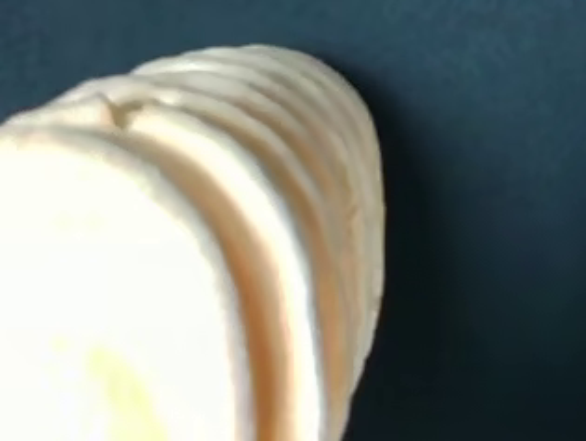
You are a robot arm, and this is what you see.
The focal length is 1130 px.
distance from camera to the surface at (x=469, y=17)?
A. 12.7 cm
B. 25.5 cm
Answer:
B
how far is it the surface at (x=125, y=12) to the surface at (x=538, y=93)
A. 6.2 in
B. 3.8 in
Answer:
B
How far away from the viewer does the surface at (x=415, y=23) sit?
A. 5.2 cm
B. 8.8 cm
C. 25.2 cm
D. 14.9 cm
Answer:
C
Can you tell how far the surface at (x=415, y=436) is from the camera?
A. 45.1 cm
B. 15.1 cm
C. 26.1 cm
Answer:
C
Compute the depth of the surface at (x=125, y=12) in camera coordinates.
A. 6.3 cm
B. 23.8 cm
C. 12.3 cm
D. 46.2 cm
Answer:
B
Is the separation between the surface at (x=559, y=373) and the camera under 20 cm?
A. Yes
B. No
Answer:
B
